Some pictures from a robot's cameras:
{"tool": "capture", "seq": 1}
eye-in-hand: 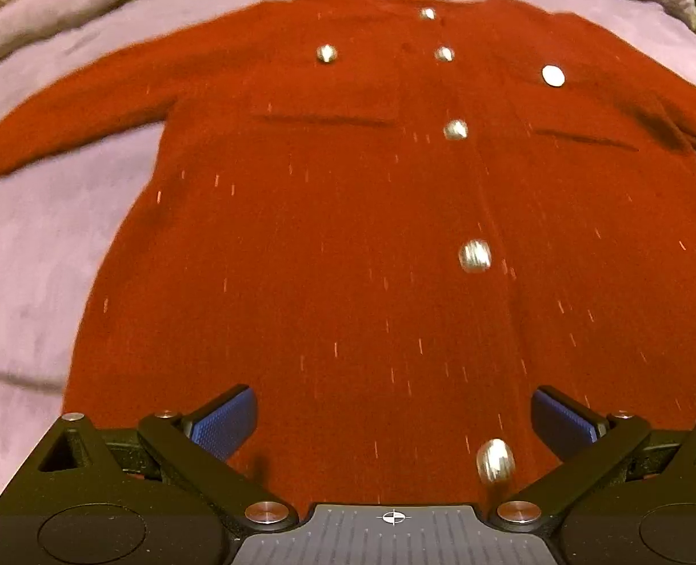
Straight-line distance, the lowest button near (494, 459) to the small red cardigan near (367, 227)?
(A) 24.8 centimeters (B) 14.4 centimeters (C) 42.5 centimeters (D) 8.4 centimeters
B
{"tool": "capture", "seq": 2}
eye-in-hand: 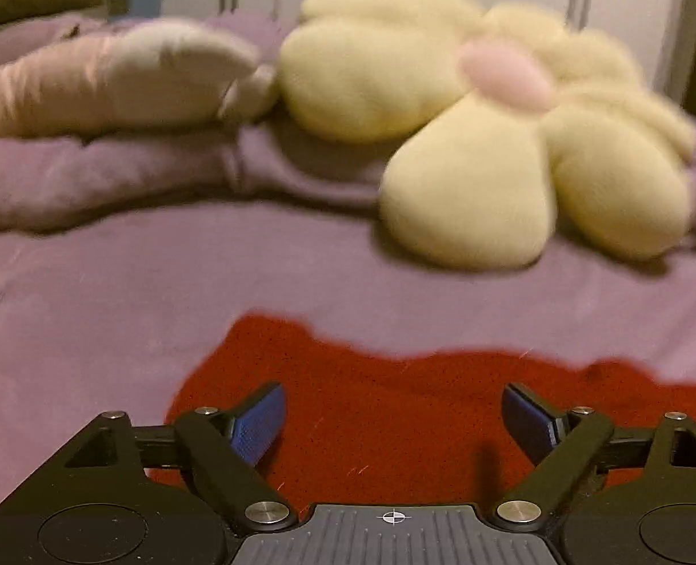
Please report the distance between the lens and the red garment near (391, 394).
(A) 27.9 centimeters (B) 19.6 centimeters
B
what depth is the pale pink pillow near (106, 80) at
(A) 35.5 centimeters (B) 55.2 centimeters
A
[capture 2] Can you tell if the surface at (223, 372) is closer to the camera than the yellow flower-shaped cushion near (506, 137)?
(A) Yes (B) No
A
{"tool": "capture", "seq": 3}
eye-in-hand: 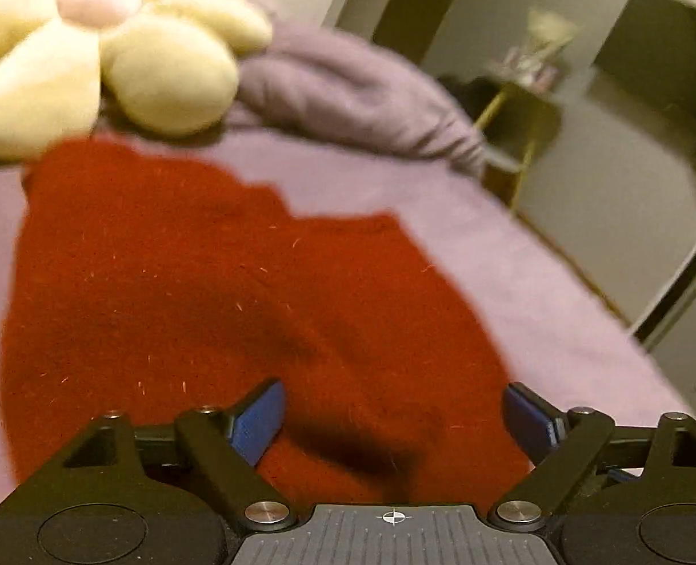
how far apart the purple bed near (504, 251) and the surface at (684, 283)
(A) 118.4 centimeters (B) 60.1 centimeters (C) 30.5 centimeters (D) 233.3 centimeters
A
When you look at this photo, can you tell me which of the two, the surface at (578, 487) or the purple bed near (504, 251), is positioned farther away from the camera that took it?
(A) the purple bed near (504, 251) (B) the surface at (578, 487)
A
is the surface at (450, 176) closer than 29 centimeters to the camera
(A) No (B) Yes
A
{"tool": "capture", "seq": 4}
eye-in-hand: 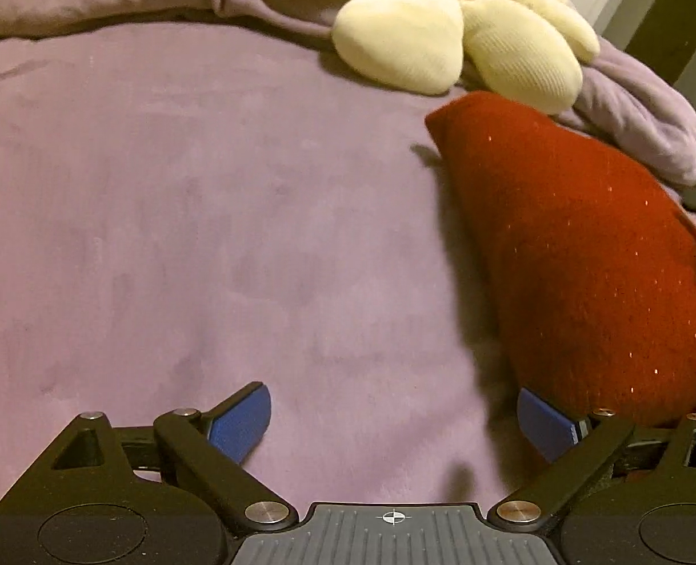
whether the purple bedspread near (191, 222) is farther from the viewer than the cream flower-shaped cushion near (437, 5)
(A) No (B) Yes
A
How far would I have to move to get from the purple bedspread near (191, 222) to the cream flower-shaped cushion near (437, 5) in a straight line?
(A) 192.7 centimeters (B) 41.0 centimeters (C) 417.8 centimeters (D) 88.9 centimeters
B
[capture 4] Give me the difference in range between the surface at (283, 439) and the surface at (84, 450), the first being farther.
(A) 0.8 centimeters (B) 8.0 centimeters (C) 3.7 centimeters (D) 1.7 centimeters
B
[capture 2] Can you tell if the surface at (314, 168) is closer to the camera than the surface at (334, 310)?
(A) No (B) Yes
A
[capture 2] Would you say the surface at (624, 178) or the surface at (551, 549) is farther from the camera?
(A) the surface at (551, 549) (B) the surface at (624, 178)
B
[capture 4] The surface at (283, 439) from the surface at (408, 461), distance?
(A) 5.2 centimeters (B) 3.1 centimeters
A
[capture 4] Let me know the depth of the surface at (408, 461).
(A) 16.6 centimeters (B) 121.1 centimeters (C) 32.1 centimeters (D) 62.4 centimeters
A
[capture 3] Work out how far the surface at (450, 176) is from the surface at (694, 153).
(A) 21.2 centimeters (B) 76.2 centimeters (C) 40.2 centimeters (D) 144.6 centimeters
D
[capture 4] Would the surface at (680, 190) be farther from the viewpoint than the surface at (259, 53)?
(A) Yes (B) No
A
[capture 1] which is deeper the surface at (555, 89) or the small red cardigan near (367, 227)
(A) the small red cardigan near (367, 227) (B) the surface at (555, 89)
B
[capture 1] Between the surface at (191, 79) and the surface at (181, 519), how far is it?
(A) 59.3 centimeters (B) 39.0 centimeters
B
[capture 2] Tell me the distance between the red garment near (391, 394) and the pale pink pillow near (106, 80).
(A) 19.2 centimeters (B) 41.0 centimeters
B
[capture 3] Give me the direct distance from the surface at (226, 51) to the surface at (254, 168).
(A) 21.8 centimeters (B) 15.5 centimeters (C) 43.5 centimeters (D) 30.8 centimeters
B
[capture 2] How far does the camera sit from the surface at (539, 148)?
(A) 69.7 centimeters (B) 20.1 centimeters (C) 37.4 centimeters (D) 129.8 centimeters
C
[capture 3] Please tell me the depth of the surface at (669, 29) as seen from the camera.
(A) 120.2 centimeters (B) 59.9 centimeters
A
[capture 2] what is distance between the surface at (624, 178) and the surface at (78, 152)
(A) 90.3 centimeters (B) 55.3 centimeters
B
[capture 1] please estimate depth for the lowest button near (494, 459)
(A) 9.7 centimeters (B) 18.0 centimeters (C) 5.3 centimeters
B
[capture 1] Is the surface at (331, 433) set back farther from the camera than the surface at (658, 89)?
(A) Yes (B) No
B
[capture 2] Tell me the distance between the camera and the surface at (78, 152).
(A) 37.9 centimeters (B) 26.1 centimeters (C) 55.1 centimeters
A
